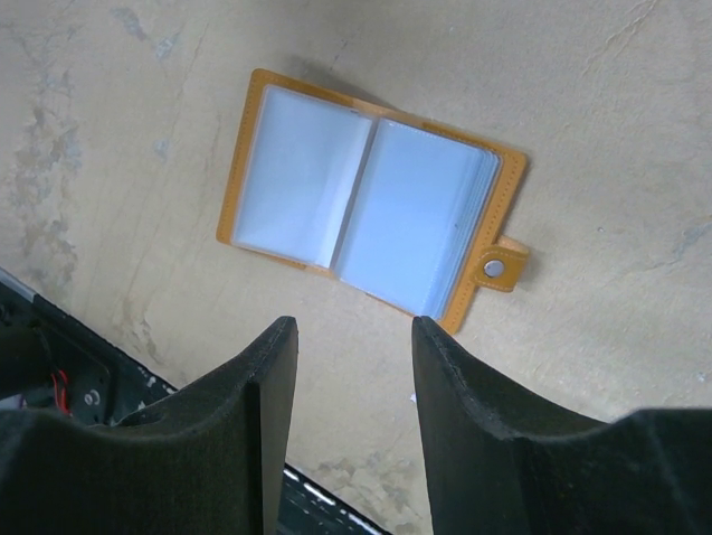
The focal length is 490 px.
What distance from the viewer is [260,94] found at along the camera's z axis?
0.262 metres

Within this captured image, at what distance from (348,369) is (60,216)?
306 millimetres

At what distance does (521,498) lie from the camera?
55 millimetres

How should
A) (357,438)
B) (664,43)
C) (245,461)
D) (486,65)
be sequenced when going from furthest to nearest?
(357,438)
(486,65)
(664,43)
(245,461)

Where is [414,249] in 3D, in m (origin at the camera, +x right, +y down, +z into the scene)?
(0.031, -0.010, 0.262)

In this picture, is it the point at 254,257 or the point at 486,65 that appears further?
the point at 254,257

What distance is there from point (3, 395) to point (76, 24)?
0.314 meters

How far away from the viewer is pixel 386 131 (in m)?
0.259

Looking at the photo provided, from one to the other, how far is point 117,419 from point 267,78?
1.078 feet

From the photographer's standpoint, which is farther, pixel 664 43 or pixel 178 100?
pixel 178 100

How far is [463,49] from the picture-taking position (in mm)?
246

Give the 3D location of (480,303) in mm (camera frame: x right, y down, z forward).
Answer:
(67, 20, 261)

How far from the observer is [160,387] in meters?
0.396

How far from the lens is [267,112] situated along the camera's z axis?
0.255m

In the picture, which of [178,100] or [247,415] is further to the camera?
[178,100]

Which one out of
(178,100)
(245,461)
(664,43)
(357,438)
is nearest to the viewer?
(245,461)

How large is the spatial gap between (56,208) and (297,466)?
312mm

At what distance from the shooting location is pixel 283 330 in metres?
0.127

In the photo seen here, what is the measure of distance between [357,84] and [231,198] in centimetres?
9.7

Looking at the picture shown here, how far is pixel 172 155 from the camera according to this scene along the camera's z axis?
0.354 meters

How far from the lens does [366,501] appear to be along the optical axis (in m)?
0.317

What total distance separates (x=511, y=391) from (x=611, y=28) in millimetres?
200

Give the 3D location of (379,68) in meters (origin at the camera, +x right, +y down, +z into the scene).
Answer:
(0.013, -0.110, 0.270)
